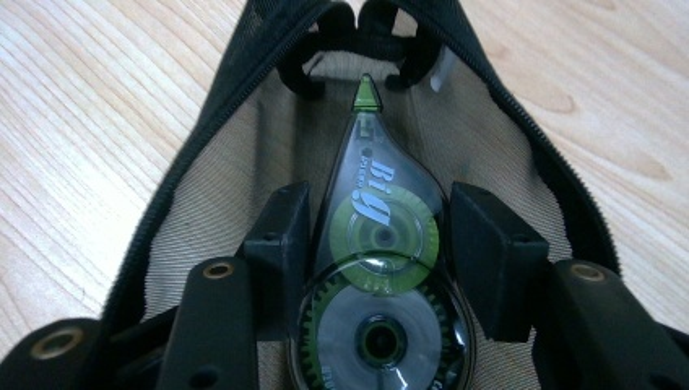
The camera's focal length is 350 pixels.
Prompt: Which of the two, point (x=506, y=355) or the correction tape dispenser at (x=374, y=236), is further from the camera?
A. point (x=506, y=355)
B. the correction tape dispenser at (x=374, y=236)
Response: A

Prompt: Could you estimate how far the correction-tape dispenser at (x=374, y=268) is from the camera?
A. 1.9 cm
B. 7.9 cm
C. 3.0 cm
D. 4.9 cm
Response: B

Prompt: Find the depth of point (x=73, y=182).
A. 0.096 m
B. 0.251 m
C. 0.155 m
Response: C

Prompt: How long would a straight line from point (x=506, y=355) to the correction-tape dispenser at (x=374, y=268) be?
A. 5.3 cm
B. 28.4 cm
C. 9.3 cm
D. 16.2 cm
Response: C

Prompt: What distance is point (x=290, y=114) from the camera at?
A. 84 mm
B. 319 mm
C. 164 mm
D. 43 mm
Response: C

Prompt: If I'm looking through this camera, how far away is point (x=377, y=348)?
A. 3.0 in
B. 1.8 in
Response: A

